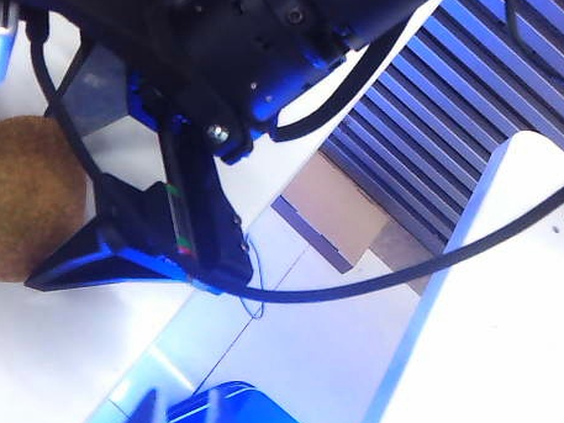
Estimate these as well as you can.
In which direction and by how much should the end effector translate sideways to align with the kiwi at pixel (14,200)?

0.079 m left

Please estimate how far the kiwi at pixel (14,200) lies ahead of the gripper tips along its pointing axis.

0.119 m

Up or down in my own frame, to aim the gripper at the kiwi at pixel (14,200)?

down

